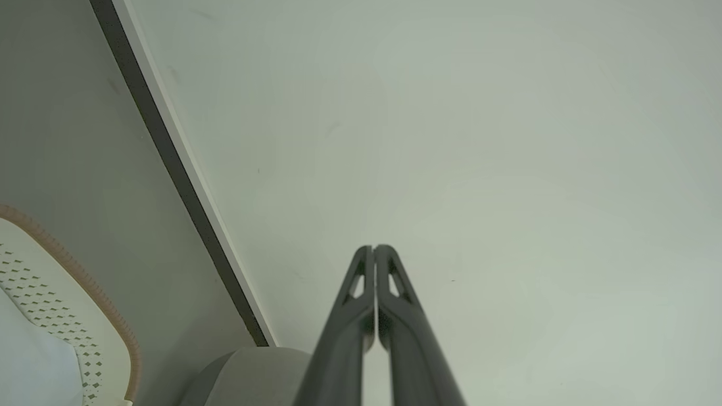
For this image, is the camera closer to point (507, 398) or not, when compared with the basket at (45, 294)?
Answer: No.
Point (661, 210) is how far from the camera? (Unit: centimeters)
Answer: About 63.1 cm.
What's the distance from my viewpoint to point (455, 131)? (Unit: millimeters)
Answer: About 607 mm.
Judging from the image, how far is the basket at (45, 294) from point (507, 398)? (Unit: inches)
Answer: About 46.9 in.
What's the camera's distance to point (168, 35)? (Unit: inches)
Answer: About 22.4 in.
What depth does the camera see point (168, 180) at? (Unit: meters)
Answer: About 0.695 m.
